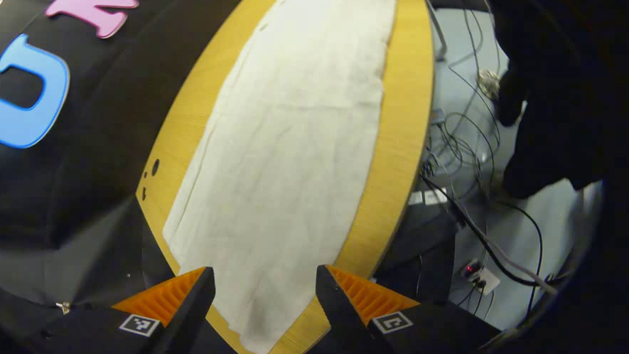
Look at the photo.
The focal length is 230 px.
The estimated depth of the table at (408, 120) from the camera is 191 millimetres.
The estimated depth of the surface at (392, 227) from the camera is 174 millimetres.
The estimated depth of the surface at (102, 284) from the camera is 411 millimetres.
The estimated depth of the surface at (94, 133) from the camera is 429 millimetres.
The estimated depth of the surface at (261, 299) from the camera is 210 millimetres.
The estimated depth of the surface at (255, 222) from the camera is 253 millimetres.
